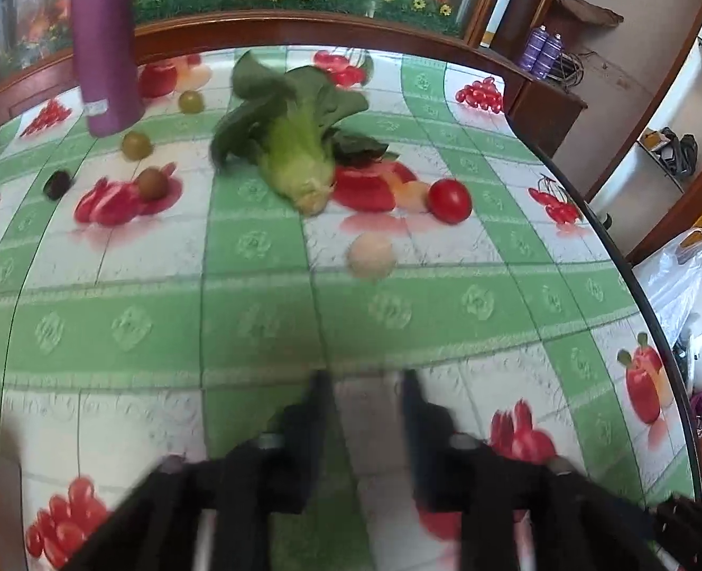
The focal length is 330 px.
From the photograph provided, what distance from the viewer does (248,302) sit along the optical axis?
0.16 m

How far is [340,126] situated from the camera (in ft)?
0.89

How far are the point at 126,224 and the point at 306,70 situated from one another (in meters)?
0.16

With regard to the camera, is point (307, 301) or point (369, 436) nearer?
point (369, 436)

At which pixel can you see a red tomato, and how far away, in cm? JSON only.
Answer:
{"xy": [449, 201], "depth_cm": 20.6}

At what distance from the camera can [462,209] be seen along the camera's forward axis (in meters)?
0.21

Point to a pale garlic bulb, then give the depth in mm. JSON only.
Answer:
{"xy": [371, 255], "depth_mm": 189}

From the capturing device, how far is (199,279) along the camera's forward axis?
15.8cm

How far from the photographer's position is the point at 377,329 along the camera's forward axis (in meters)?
0.16

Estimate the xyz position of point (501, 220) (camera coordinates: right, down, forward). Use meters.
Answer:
(0.121, -0.053, 0.239)

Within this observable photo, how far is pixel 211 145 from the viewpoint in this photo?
165 mm

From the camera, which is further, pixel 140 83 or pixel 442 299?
pixel 140 83

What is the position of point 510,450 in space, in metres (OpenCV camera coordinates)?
(0.081, 0.084, 0.135)

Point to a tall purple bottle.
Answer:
[104,32]

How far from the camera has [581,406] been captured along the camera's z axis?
0.510ft

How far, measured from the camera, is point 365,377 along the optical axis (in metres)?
0.15

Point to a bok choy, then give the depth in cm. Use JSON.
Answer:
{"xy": [295, 143], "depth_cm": 18.0}

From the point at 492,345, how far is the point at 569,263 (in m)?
0.13

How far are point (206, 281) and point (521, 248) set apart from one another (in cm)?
21.8

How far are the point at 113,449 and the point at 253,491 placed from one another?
99mm
